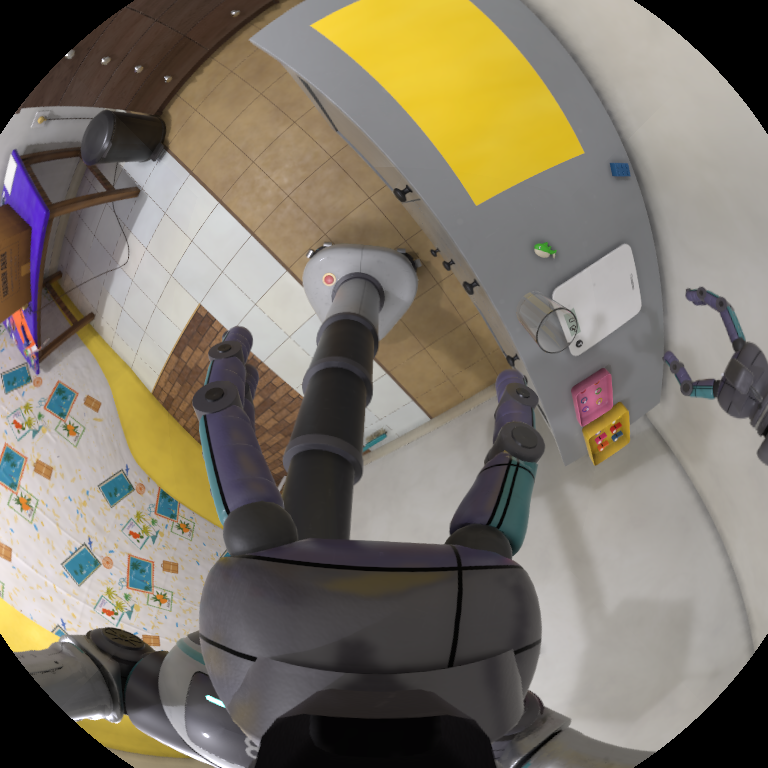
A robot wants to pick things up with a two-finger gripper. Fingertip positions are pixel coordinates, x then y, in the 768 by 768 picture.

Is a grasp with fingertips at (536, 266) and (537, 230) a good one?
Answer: Yes

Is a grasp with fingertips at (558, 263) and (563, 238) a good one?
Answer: No

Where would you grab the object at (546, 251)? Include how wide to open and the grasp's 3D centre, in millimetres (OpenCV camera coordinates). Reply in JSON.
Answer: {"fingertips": [[535, 233], [551, 266]], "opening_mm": 66, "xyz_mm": [267, -223, 369]}

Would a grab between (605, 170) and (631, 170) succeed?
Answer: No

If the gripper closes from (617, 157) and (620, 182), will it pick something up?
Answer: Yes

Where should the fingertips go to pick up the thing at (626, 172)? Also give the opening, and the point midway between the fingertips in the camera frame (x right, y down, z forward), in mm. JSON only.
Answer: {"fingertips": [[616, 157], [620, 181]], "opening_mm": 46, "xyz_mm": [417, -381, 252]}

